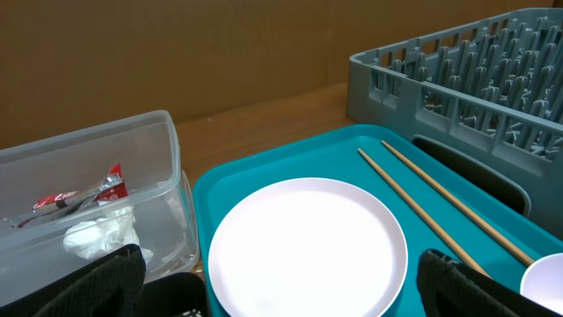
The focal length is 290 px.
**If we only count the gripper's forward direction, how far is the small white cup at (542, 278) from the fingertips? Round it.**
The small white cup at (542, 278): 7 centimetres.

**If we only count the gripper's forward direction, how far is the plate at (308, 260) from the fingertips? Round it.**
The plate at (308, 260): 14 centimetres.

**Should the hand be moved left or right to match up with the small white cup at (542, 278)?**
Right, as far as I can tell.

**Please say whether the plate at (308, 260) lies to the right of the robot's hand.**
yep

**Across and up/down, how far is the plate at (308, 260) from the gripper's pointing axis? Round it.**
Shift 3 centimetres to the right and 14 centimetres down.

